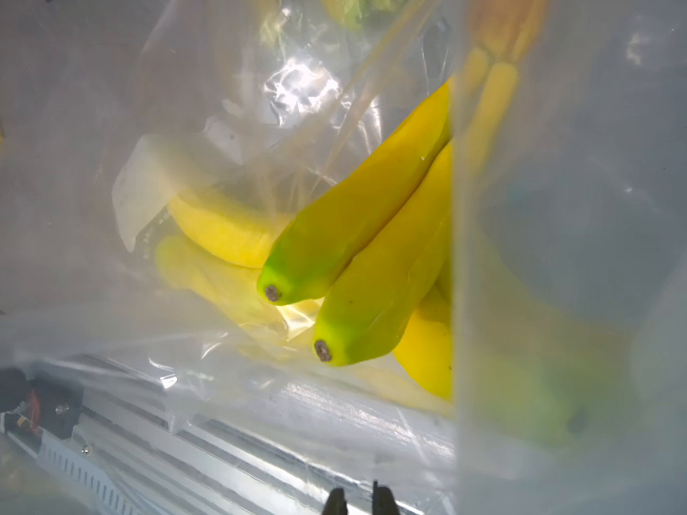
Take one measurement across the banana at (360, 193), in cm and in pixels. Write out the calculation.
Actual span ≈ 2.4 cm
Opposite edges: (344, 179), (389, 219)
Apparent span = √((389 - 344)² + (219 - 179)²) = 60 px
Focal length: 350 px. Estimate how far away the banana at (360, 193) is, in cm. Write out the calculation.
Depth = focal length · actual span / apparent span = 350 · 2.4 / 60 = 14.0 cm
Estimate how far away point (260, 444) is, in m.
0.32
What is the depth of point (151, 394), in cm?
36.5
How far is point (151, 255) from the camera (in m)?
0.24
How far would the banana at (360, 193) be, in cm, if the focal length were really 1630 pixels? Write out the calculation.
Depth = focal length · actual span / apparent span = 1630 · 2.4 / 60 = 65.2 cm
